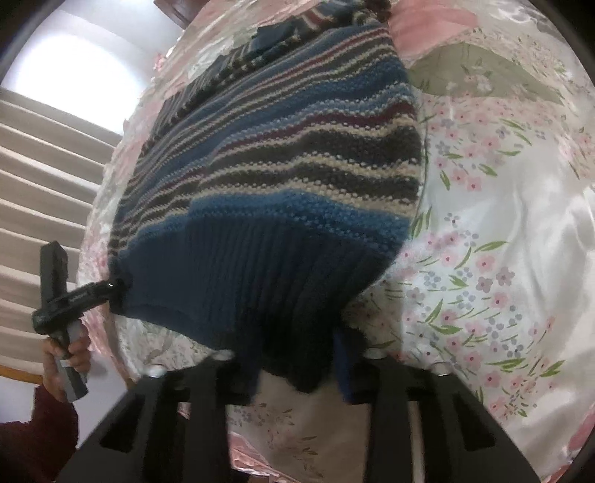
**Question:** Is pixel (244,244) farther from the camera than pixel (134,204)? (Y/N)
**Answer:** N.

**Question:** Compute the depth of pixel (233,236) in camera coordinates.
**Answer:** 5.5 inches.

**Question:** At what distance from the camera does the sweater @ (279,160) appear?
**Answer:** 5.4 inches.

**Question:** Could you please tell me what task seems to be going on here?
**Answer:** Folding or straightening a knitted garment

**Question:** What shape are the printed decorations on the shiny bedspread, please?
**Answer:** Small flowers with leaves

**Question:** The hem @ (260,268) and pixel (395,229): which is further from the camera?
**Answer:** The hem @ (260,268).

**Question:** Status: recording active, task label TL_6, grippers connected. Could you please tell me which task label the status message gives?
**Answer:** TL_6

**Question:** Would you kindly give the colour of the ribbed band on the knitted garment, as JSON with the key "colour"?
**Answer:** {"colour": "navy blue"}

